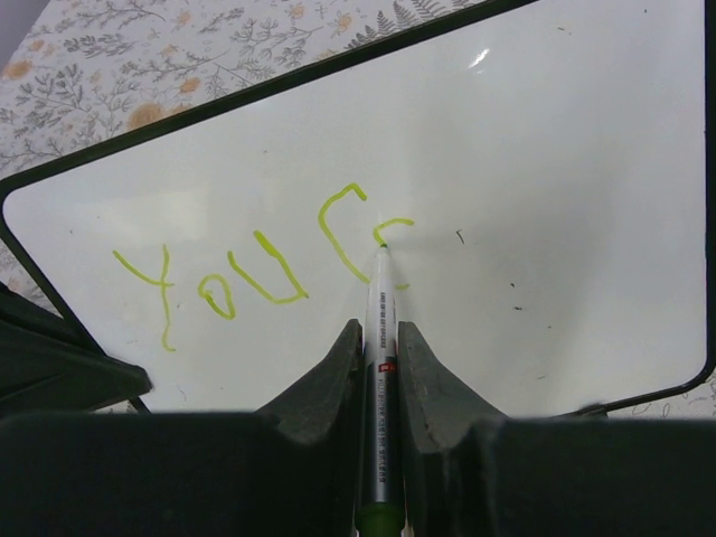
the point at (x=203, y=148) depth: 19 cm.
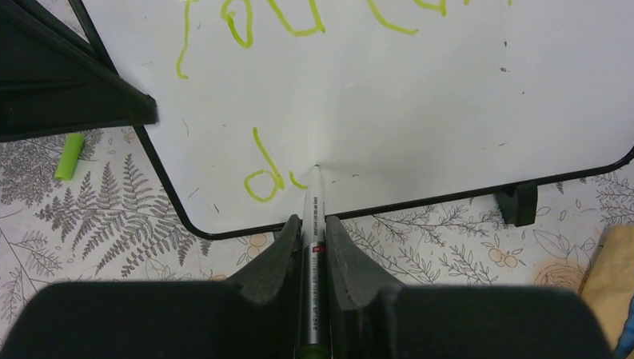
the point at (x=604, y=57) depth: 18 cm.
